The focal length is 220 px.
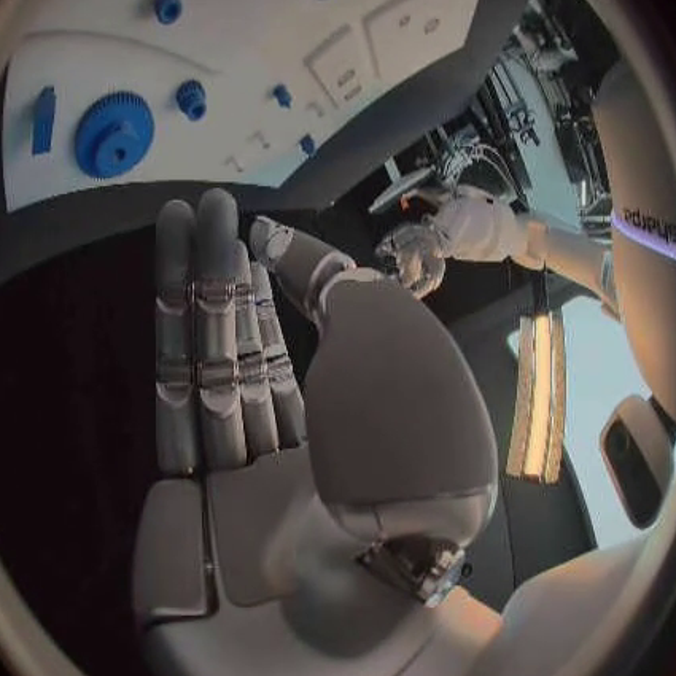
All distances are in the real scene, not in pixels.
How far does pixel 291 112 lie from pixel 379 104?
0.179 m

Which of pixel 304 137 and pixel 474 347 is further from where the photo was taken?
pixel 474 347

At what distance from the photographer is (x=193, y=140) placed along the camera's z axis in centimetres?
13.9

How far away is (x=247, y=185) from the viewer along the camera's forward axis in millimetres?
291

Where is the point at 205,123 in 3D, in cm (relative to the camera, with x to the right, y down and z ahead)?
(-11.9, -15.9, 13.2)

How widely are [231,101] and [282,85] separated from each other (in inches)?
2.15

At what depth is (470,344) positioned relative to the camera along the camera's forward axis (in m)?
2.540

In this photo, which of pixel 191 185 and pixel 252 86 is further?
pixel 191 185

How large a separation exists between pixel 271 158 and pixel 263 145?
0.038 metres

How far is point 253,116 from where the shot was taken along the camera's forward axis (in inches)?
6.54

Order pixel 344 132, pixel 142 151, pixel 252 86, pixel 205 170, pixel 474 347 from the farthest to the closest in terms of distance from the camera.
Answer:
pixel 474 347
pixel 344 132
pixel 205 170
pixel 252 86
pixel 142 151

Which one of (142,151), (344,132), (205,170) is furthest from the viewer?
(344,132)

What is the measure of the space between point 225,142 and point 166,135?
7.3 cm

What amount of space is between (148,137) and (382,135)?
47.8 cm

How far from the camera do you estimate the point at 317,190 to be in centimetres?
53.3

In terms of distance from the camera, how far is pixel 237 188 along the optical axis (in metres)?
0.279

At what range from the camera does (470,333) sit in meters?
2.608

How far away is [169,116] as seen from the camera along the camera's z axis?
0.098 meters

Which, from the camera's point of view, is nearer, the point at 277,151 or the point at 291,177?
the point at 277,151

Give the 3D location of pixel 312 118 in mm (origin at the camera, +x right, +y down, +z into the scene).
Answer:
(-29, -238, 228)

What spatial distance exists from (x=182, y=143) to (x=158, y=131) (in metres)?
0.033

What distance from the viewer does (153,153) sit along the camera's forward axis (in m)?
0.115

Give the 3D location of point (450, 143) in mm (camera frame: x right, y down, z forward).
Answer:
(730, -938, 1013)
